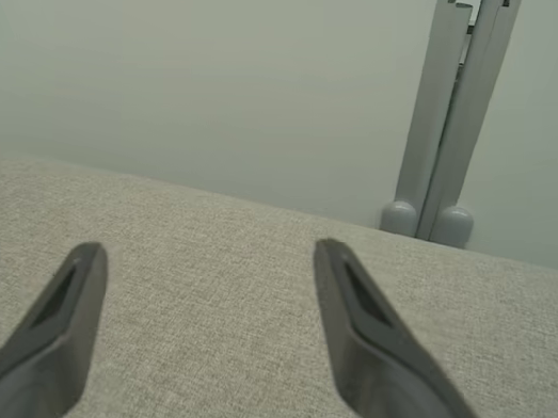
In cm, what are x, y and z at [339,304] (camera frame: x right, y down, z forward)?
(1.1, 1.7, 9.6)

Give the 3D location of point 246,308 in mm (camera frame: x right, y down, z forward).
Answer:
(-16, 49, 259)

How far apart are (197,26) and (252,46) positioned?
65 millimetres

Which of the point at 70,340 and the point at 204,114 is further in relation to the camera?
the point at 204,114

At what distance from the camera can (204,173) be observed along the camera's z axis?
66.5 cm

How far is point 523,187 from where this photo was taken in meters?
0.594

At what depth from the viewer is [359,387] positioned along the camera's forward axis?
0.088 metres

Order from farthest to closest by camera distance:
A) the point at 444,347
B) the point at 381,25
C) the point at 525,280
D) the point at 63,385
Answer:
the point at 381,25, the point at 525,280, the point at 444,347, the point at 63,385

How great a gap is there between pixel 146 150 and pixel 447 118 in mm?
355

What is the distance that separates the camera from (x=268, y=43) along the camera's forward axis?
56.8cm

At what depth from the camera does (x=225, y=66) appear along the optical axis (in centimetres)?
59.0

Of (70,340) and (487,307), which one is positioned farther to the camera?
(487,307)

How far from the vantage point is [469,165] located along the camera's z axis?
59.9 cm

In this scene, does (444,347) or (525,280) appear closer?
(444,347)

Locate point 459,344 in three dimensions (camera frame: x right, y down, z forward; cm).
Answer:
(8.2, 6.3, 25.9)

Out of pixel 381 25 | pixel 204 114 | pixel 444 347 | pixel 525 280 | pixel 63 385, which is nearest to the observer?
pixel 63 385

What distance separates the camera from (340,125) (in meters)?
0.596

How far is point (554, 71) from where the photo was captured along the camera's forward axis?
0.532 m

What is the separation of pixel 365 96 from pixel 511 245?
0.781 feet

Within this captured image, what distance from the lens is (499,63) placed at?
0.540 meters

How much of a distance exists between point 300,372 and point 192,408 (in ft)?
0.164

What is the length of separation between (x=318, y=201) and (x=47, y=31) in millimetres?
395

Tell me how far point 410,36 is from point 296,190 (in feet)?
0.692
